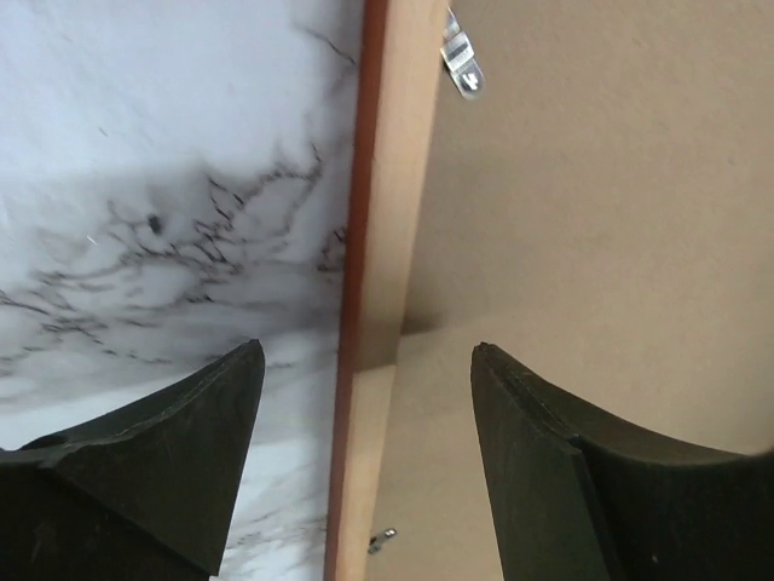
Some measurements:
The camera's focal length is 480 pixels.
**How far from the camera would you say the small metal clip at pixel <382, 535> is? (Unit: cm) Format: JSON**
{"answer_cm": 23.0}

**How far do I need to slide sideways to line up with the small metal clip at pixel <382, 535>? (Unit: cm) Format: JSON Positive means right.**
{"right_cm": 0.3}

